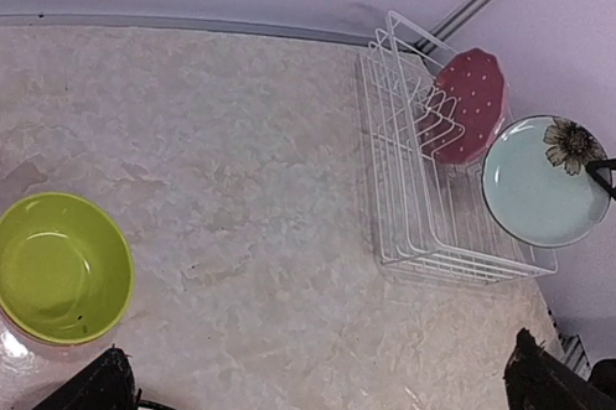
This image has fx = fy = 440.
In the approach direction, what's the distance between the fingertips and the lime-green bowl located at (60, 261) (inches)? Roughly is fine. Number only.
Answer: 7
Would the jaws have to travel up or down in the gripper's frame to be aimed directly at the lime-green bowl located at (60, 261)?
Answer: down
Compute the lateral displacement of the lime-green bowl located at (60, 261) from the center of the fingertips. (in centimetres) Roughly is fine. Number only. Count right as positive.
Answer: -20
